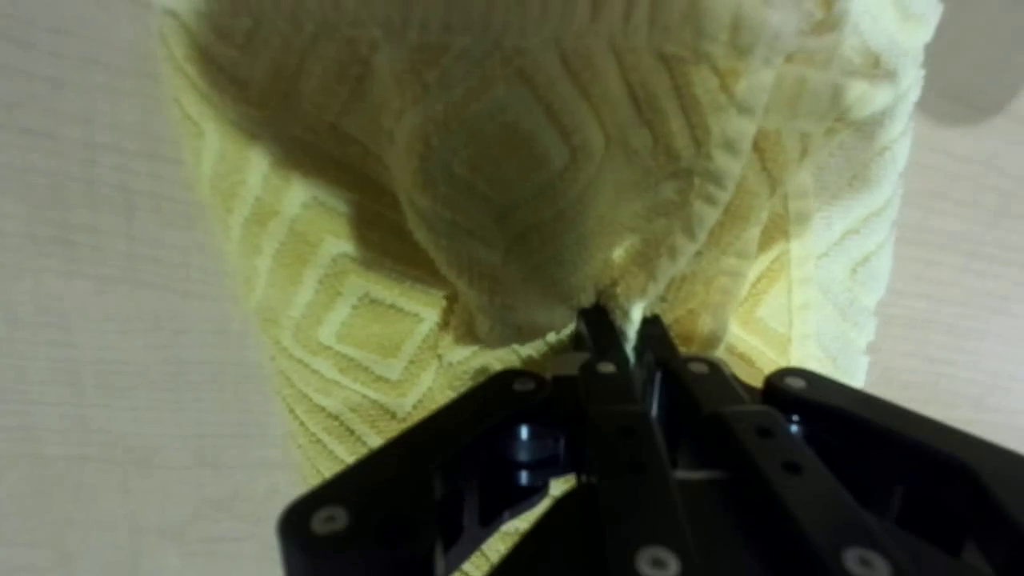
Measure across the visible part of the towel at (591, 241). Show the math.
Real span ≈ 18.5 cm
Edge pixels: (228, 241), (894, 241)
Span in pixels = 894 - 228 = 666 px
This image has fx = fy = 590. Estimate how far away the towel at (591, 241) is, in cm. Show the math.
Distance from the camera = focal length × real span / span in pixels = 590 × 18.5 / 666 = 16.4 cm
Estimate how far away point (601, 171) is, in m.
0.154
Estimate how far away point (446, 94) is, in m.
0.156
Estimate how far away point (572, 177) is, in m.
0.154
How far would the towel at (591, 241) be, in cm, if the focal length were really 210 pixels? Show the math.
Distance from the camera = focal length × real span / span in pixels = 210 × 18.5 / 666 = 5.8 cm
